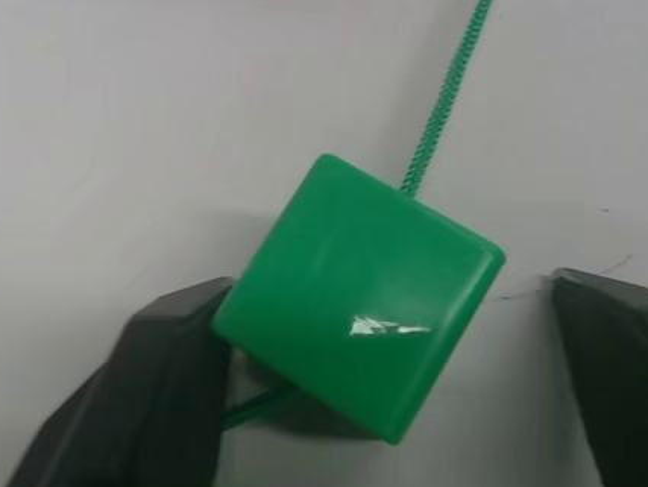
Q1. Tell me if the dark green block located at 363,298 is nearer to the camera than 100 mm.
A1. Yep

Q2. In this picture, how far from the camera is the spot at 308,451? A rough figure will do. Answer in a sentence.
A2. In camera coordinates, the spot at 308,451 has a depth of 94 mm.

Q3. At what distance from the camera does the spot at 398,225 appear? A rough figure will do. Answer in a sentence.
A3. In camera coordinates, the spot at 398,225 has a depth of 80 mm.

